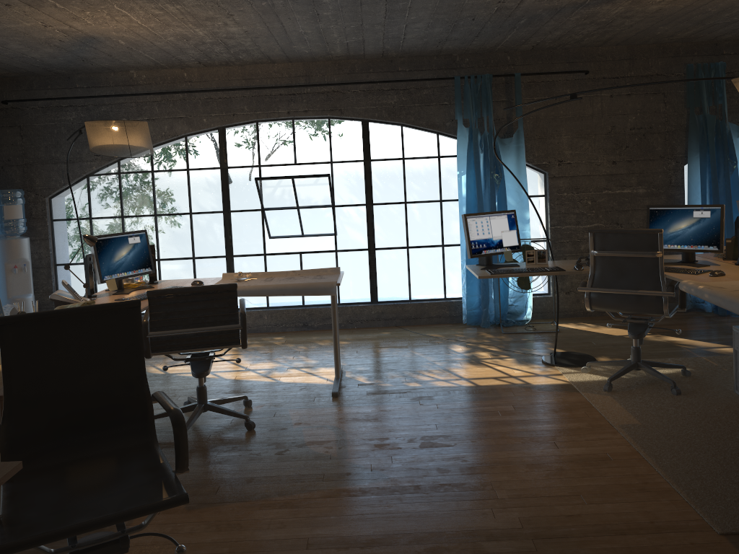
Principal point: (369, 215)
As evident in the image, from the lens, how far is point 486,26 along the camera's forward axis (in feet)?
15.9

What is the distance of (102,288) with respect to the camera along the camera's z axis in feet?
70.0

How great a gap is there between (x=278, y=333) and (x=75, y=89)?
2.96 meters

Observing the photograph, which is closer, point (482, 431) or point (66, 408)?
point (66, 408)

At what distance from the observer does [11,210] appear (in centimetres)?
570

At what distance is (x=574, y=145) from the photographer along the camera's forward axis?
5.93 m

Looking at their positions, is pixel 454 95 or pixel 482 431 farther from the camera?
pixel 454 95

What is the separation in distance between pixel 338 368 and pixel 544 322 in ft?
7.58

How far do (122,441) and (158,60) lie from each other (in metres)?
4.02

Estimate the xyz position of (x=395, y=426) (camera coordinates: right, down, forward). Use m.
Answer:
(0.15, 1.19, 3.58)

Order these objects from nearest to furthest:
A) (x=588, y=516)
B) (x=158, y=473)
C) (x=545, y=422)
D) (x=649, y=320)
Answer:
(x=158, y=473), (x=588, y=516), (x=545, y=422), (x=649, y=320)

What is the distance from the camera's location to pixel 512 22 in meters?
4.77

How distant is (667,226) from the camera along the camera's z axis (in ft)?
13.9

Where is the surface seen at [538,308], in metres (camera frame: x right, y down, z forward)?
(1.59, 0.88, 6.02)

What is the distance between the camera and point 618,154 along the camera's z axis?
5934mm

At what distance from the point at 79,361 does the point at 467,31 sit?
12.6 feet

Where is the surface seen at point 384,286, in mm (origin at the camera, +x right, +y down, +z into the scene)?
(394, 1891, 16985)

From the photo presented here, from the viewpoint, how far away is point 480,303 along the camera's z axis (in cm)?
582

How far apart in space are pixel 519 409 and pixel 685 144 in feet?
11.5

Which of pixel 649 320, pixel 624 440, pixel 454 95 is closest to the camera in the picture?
pixel 624 440

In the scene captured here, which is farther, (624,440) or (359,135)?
(359,135)

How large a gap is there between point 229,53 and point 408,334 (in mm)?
2888

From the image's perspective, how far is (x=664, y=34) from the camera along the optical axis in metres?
5.47
